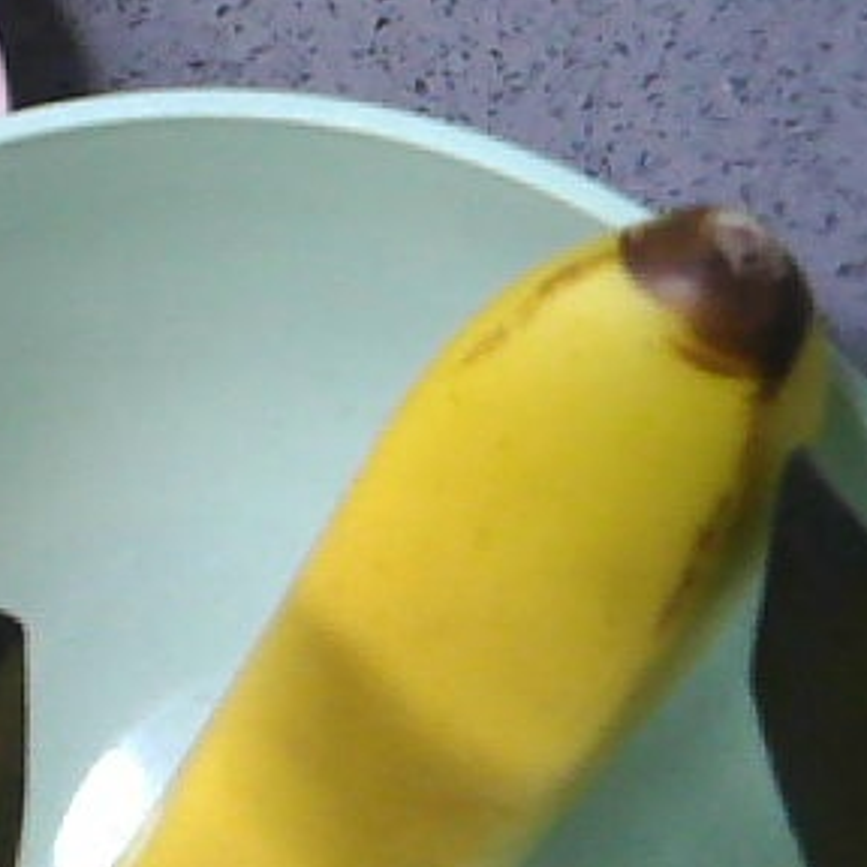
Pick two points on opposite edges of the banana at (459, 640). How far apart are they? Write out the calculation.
Real size ≈ 3.5 cm
Endpoints: (315, 545), (613, 743)
Apparent size = √((613 - 315)² + (743 - 545)²) = 358 px
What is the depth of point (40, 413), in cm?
21.0
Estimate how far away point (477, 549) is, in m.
0.132
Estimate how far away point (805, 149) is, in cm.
24.8
